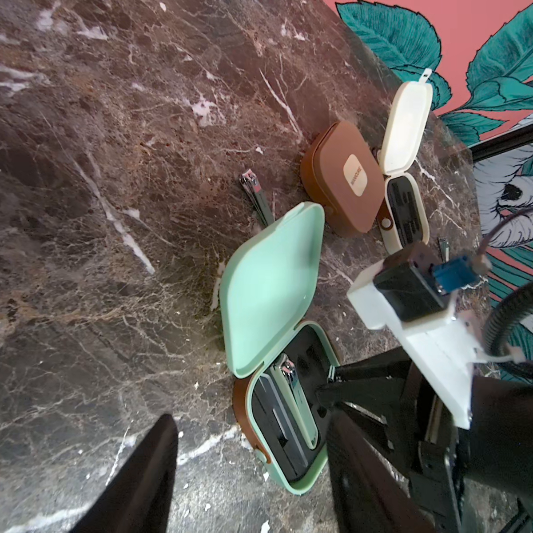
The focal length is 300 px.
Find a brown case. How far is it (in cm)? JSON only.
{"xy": [339, 169], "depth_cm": 32.7}
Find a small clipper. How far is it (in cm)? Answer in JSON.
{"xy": [282, 371], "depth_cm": 25.0}
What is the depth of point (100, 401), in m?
0.183
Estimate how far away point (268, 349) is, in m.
0.240
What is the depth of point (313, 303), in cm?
31.0
